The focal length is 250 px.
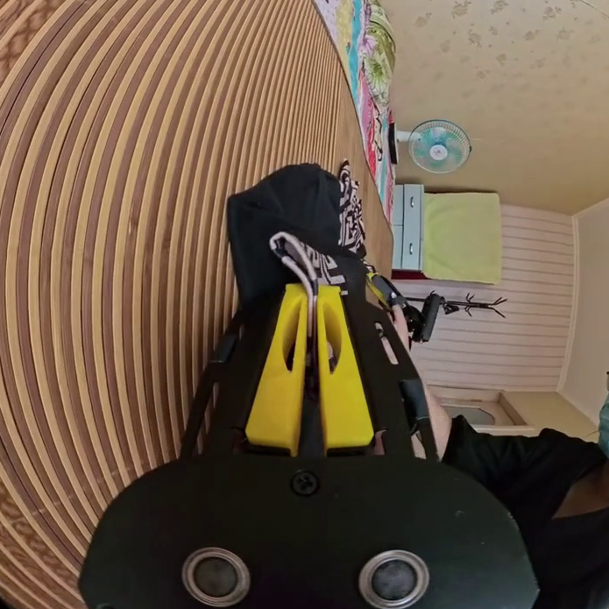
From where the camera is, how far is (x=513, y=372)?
2.422 m

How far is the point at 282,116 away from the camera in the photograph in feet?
0.598

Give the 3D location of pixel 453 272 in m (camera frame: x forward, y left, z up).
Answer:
(2.394, -1.626, 0.344)

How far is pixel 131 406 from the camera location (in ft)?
0.318

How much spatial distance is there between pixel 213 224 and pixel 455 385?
11.296 feet

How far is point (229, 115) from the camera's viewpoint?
12.7cm

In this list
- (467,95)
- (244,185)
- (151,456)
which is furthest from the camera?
(467,95)

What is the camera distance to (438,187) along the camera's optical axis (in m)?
2.353

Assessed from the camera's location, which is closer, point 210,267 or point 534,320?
point 210,267

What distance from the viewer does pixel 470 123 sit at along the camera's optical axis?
1.208 m

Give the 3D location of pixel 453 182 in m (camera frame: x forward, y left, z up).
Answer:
(2.159, -1.589, 1.295)

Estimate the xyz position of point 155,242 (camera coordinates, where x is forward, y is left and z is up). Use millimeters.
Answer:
(104, 71, 29)

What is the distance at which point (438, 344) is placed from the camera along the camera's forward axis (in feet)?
9.113

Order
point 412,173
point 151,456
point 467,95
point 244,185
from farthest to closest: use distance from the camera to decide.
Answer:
point 412,173 → point 467,95 → point 244,185 → point 151,456

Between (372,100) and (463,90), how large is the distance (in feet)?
2.715

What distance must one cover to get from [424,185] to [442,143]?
131.2 centimetres

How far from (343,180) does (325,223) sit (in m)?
0.115

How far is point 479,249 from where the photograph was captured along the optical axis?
7.415 ft

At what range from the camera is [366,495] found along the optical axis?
45mm

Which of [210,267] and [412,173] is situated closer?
[210,267]

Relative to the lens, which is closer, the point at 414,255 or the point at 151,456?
the point at 151,456

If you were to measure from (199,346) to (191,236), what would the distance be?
63 mm

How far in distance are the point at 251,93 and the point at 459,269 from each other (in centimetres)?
283.0
